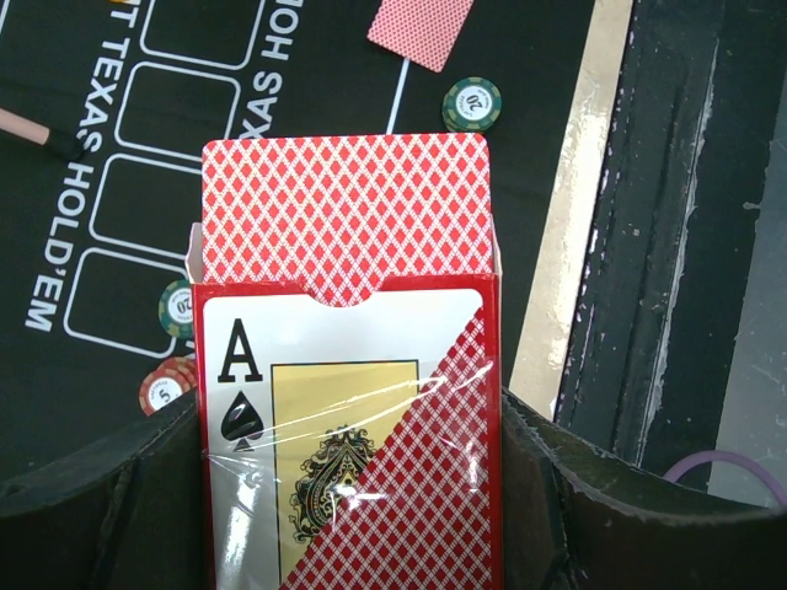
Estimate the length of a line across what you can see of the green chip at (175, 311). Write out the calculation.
Real size ≈ 4.3 cm
Edges: (175, 280), (175, 337)
Size in pixels = 337 - 280 = 57 px
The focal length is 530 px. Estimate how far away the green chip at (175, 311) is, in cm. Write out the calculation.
Distance = focal length × real size / size in pixels = 530 × 4.3 / 57 = 40.0 cm
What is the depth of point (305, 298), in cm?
11.0
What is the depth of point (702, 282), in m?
0.38
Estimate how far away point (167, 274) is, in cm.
41.1
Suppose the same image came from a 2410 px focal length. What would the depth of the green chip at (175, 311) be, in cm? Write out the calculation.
Distance = focal length × real size / size in pixels = 2410 × 4.3 / 57 = 181.8 cm
